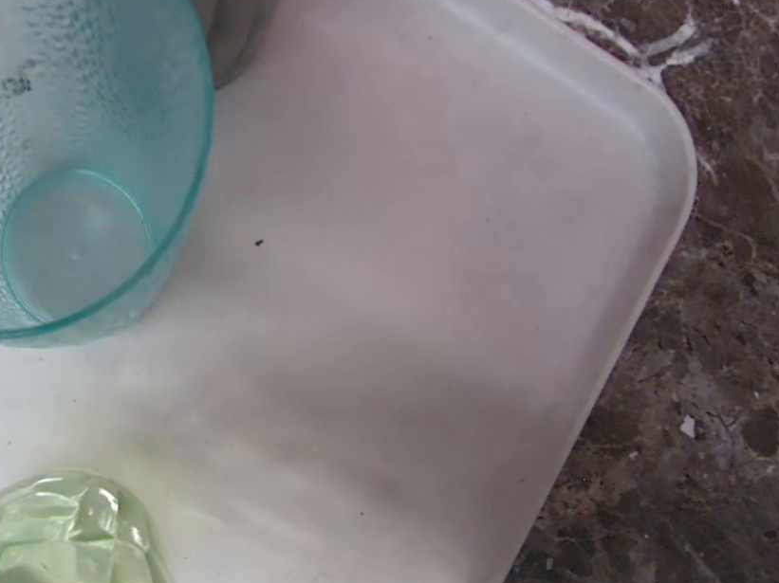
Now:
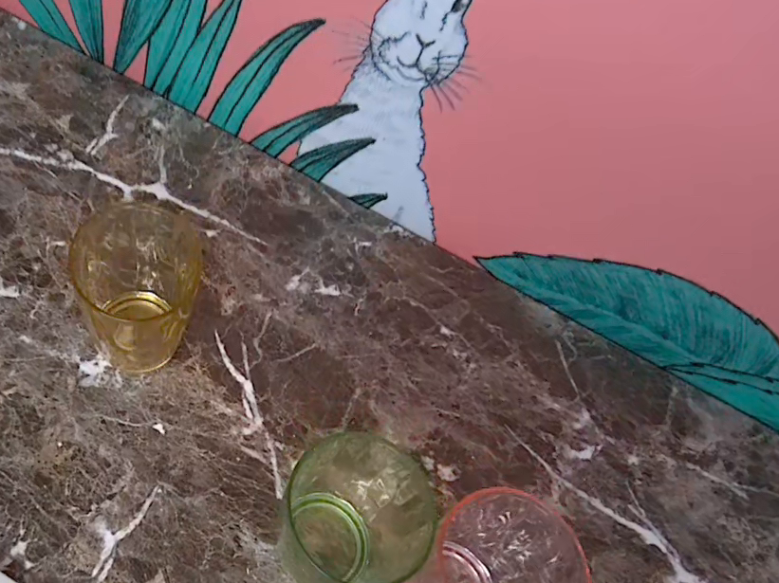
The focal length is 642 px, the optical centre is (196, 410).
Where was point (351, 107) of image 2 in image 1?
out of view
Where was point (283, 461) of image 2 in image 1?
out of view
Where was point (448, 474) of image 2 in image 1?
out of view
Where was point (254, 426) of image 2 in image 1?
out of view
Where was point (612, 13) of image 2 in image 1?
out of view
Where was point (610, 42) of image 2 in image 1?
out of view
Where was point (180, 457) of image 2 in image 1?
out of view
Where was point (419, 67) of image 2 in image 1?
out of view
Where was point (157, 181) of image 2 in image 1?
out of view
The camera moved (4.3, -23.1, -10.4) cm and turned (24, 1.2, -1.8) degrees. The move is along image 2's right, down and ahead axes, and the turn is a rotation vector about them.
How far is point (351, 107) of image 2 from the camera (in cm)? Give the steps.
In image 1: out of view, so can't triangulate
Depth ≈ 49.9 cm
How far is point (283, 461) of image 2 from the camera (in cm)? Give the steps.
In image 1: out of view, so can't triangulate
Depth ≈ 45.3 cm
